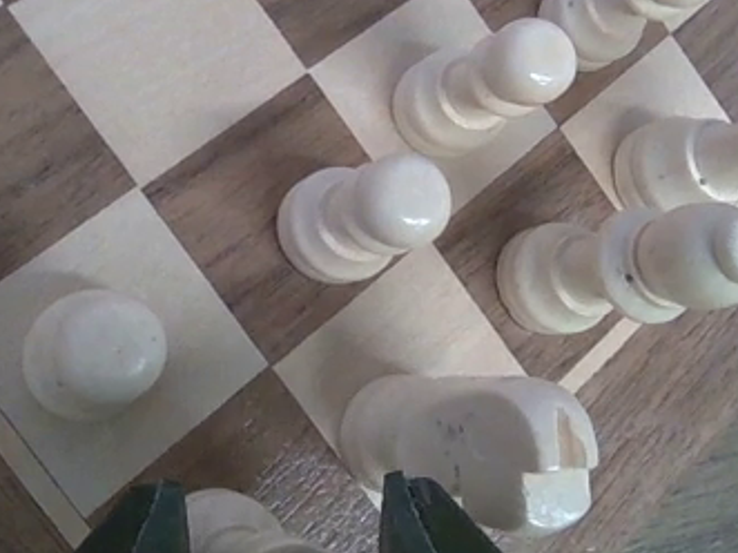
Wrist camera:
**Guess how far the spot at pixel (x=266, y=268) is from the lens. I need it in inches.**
4.7

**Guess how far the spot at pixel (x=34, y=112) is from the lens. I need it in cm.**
10.9

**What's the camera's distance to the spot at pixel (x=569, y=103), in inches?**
5.6

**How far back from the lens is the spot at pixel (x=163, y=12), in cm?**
11.7

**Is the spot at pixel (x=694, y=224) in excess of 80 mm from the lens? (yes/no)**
yes

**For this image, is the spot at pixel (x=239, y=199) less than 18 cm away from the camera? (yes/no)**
yes

